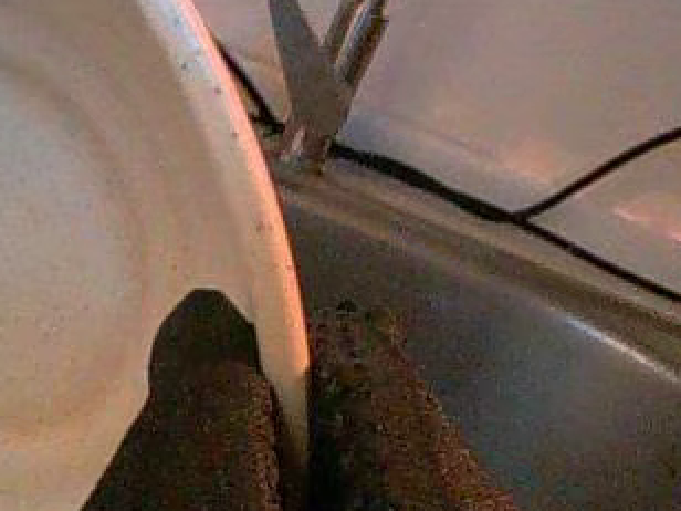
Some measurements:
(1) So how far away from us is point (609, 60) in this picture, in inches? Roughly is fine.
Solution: 21
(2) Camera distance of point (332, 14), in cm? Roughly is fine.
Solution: 48
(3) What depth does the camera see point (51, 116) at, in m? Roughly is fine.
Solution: 0.12
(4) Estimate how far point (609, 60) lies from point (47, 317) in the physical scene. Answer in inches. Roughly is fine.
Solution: 18
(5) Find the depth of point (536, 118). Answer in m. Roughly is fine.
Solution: 0.54
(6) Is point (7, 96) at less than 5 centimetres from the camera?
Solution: no
